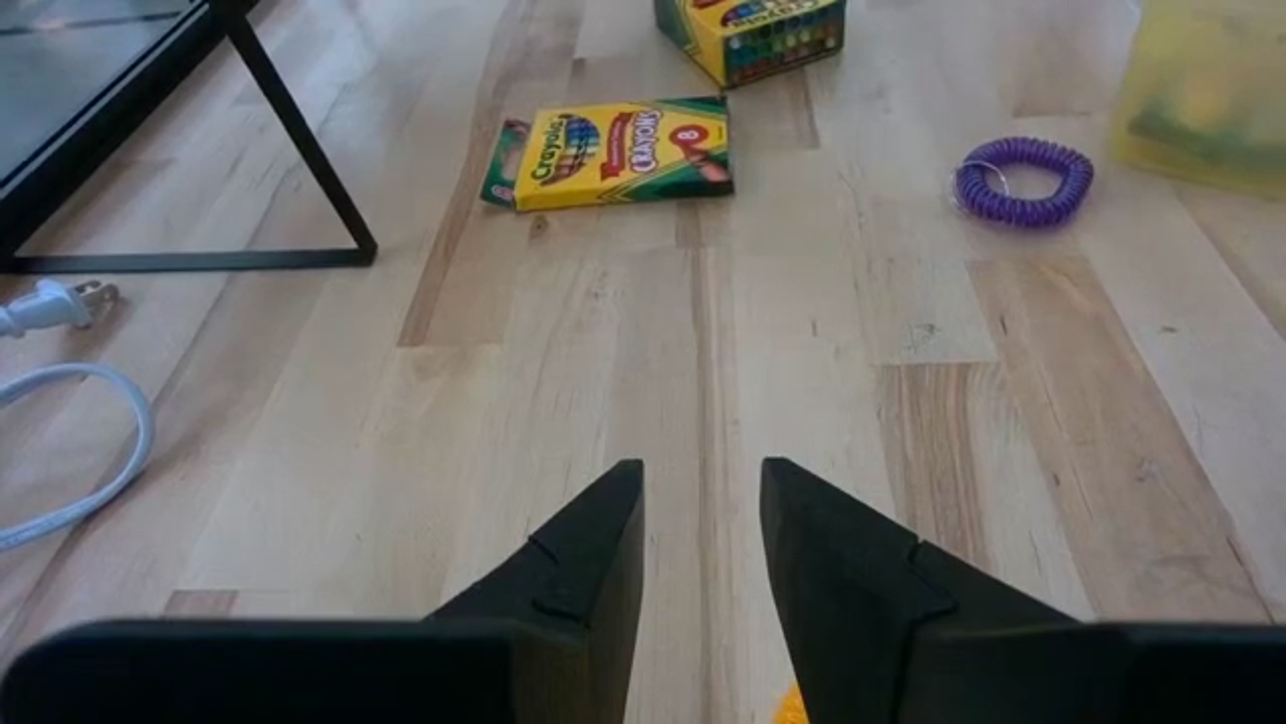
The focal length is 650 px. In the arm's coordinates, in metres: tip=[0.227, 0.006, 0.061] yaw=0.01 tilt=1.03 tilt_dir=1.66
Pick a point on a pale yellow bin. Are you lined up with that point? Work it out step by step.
Pale yellow bin: pixel (1198, 123)
Where the gripper would land, going straight down: (726, 629)
Gap right in the image ≈ 0.188 m
Gap up in the image ≈ 0.165 m
Image right, in the arm's axes = (cos(yaw), sin(yaw)) = (cos(0.01), sin(0.01)) = (1.000, 0.010)
Image up, in the arm's axes = (-sin(yaw), cos(yaw)) = (-0.010, 1.000)
Move = gap right · image right + gap up · image up = 0.188 · (1.000, 0.010) + 0.165 · (-0.010, 1.000) = (0.186, 0.167) m
New position = tip + move = (0.227, 0.006) + (0.186, 0.167) = (0.413, 0.173) m
Distance to move = √(0.186² + 0.167²) = 0.250 m
Lined up (within 0.02 m)? 0.250 ≥ 0.02, so no
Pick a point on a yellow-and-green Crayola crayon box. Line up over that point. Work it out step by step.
Yellow-and-green Crayola crayon box: pixel (617, 151)
Where the gripper would land, going straight down: (726, 629)
Gap right in the image ≈ -0.034 m
Gap up in the image ≈ 0.211 m
Image right, in the arm's axes = (cos(yaw), sin(yaw)) = (cos(0.01), sin(0.01)) = (1.000, 0.010)
Image up, in the arm's axes = (-sin(yaw), cos(yaw)) = (-0.010, 1.000)
Move = gap right · image right + gap up · image up = -0.034 · (1.000, 0.010) + 0.211 · (-0.010, 1.000) = (-0.036, 0.211) m
New position = tip + move = (0.227, 0.006) + (-0.036, 0.211) = (0.191, 0.217) m
Distance to move = √((-0.036)² + 0.211²) = 0.214 m
Lined up before moving (within 0.02 m)? 0.214 ≥ 0.02, so no
